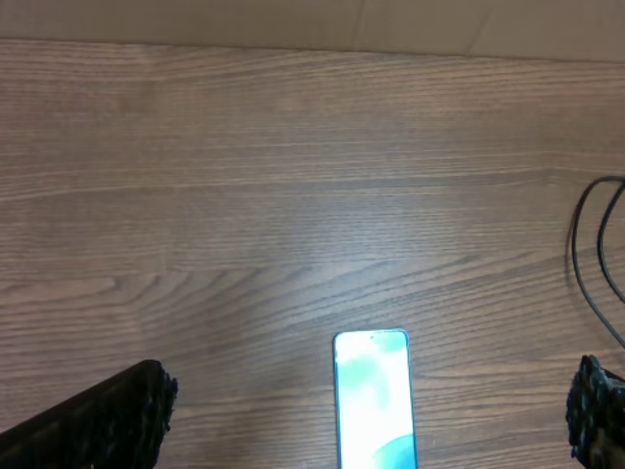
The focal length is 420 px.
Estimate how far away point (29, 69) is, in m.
0.43
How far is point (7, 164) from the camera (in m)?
0.41
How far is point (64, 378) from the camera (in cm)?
37.8
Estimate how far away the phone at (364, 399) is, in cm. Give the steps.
True size ≈ 7.6 cm
Endpoints: (336, 401), (411, 398)
Size in pixels = sqrt((411 - 336)^2 + (401 - 398)^2) = 75 px
Depth = focal length * true size / size in pixels = 420 * 7.6 / 75 = 42.6 cm
